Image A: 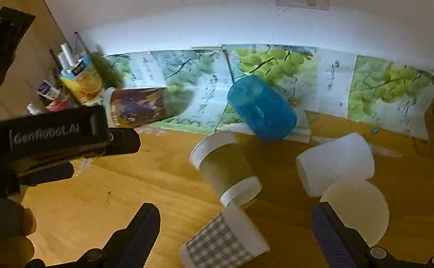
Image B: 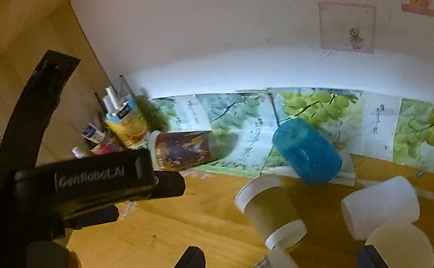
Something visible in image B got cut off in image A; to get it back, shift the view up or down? Up.
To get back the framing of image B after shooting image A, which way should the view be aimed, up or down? Up.
